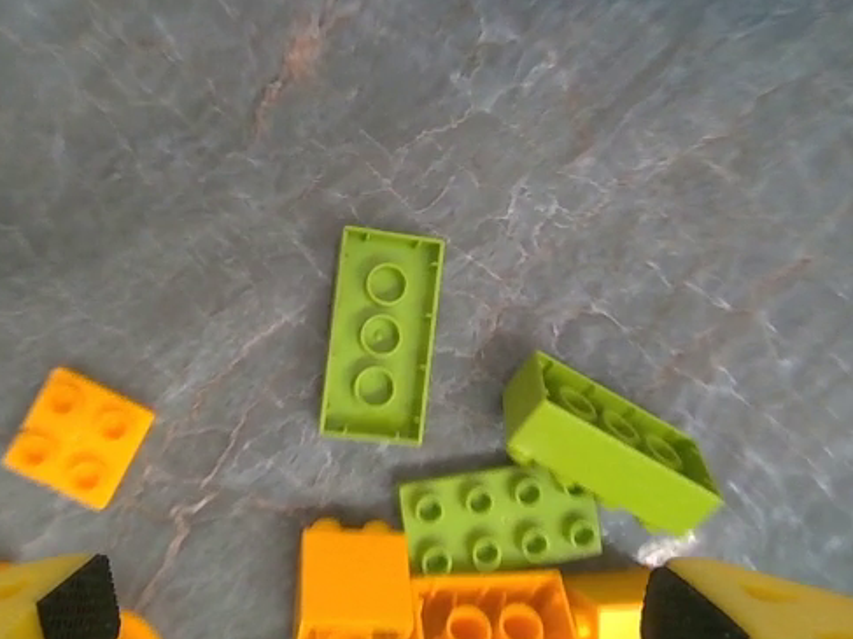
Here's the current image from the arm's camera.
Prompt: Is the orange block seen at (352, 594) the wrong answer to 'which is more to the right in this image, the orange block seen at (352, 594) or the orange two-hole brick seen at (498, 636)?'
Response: yes

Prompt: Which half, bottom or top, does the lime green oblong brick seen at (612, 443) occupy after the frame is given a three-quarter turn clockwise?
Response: top

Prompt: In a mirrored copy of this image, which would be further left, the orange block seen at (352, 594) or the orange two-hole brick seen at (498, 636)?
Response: the orange two-hole brick

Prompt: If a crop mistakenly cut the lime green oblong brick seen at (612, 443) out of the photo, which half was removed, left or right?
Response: right

